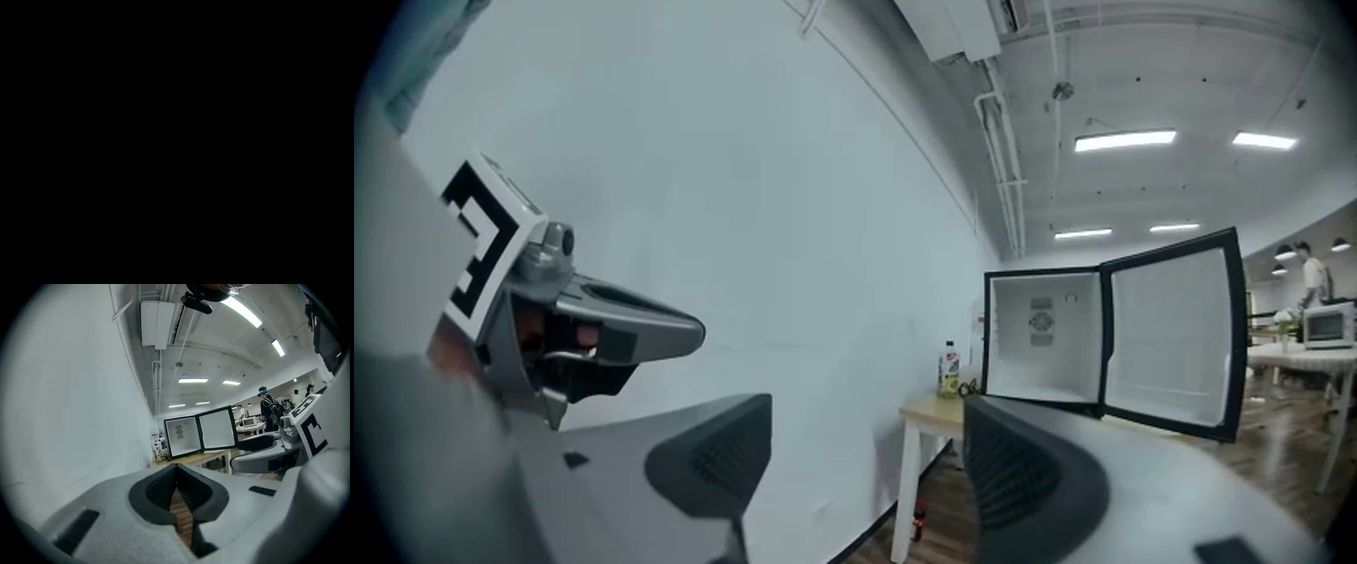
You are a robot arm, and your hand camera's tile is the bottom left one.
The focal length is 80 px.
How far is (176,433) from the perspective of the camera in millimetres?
1203

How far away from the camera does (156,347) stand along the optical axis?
1430 millimetres

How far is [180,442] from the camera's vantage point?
120.1 centimetres

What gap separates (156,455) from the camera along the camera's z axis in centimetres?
92.0

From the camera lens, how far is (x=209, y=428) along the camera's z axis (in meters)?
0.943

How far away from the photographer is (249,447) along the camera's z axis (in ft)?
0.522

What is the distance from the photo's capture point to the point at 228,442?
0.818 m

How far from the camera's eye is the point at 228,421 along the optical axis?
0.816 m

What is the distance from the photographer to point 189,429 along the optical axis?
1.247m
